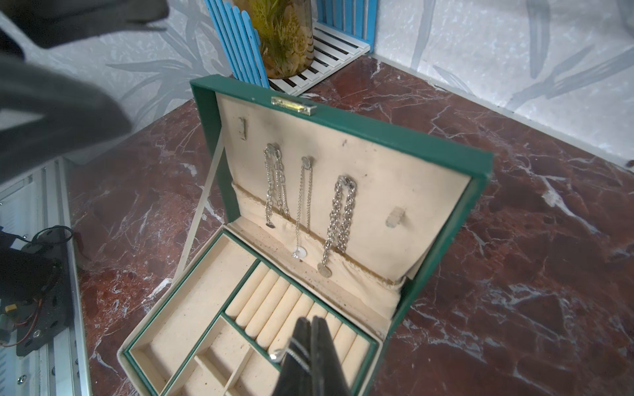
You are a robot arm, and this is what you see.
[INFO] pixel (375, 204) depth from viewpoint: 169 mm
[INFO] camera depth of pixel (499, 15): 347 mm
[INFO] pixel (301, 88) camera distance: 490 mm
